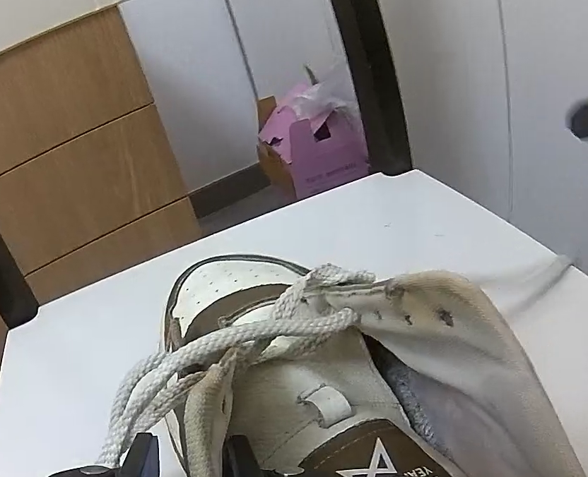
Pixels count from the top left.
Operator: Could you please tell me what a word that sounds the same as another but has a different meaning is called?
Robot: A homophone
Operator: Which is at a greater distance from the camera, the point at 567,264 or the point at 56,132?
Robot: The point at 56,132.
Operator: What's the 3D distance the white table at 410,216 to the point at 56,132? Use centimetres.
Robot: 45.9 centimeters.
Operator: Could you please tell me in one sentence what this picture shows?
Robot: A white and brown lace-up shoe with its laces loose rests on a white surface, with a pink box and wooden panels in the background.
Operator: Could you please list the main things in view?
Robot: Shoe, laces, white table, pink box, clear plastic, wooden panels
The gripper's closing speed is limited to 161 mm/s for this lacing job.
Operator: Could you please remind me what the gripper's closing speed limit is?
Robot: The gripper's closing speed is limited to 161 mm/s.
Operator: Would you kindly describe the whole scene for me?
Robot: A white and brown shoe sits on a white tabletop with its thick, pale laces loose and its opening spread wide. Behind the table are light brown wooden panels, pale grey-white walls or doors, and a pink box with some clear plastic on it. Dark gripper tips are just visible at the bottom edge.
Operator: how far between the point at 321,16 and the pink box at 321,146
Use centimetres.
Robot: 22.1 centimeters.
